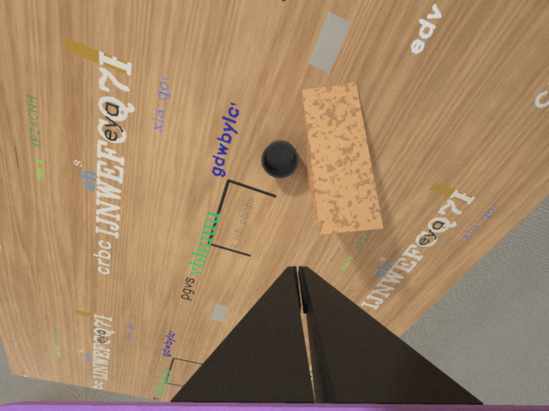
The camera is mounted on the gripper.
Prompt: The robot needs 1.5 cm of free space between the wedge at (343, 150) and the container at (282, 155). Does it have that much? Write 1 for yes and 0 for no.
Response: 0

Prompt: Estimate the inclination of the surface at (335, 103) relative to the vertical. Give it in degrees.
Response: 46

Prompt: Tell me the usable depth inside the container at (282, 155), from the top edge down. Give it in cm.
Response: 1.2

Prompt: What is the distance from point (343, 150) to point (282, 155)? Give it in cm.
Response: 6.0

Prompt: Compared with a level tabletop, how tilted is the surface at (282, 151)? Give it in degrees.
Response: 0

